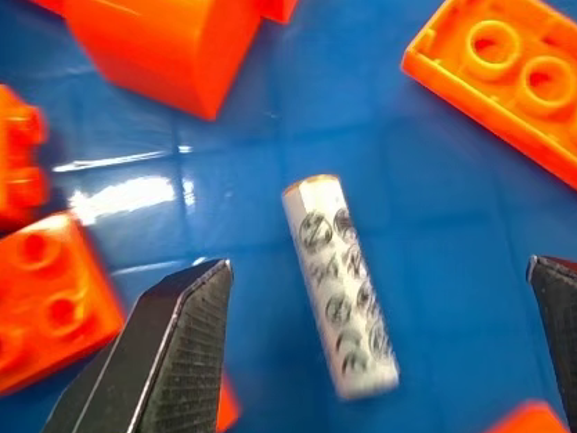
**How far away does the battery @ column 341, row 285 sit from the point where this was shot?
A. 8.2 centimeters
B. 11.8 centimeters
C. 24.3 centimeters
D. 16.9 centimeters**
B

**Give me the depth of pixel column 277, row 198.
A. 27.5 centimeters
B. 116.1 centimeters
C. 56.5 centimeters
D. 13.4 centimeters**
D

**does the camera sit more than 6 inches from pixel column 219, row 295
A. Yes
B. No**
B

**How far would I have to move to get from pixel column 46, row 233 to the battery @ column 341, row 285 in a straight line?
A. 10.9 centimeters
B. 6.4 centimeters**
B

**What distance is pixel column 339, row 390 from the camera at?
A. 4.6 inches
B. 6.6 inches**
A

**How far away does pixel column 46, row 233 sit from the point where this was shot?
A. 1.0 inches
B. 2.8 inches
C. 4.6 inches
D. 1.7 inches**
C

